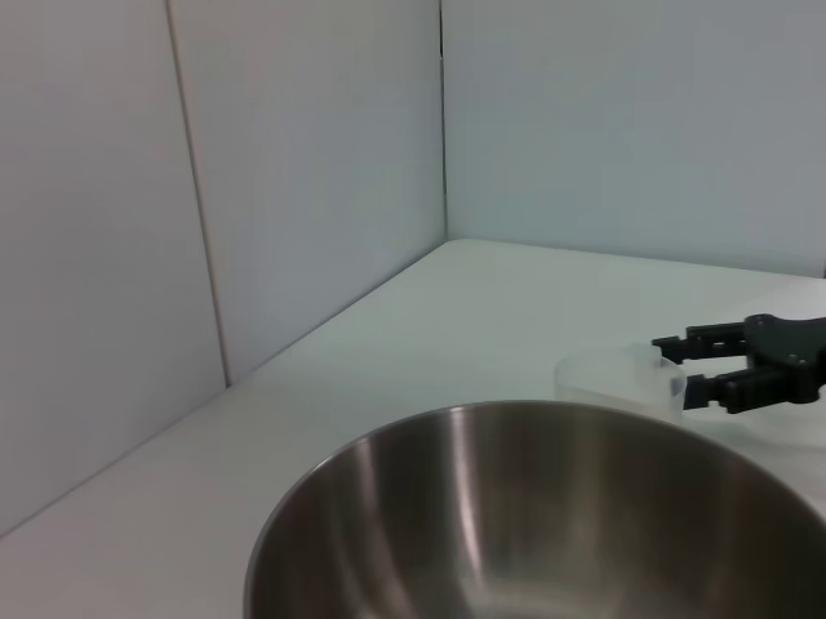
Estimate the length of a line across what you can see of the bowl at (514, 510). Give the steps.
Actual size ~ 21.2 cm
Opposite edges: (275, 510), (812, 510)
Apparent size = 812 - 275 = 537 px
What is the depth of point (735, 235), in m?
0.78
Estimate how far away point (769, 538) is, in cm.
32.6
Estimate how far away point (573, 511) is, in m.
0.39
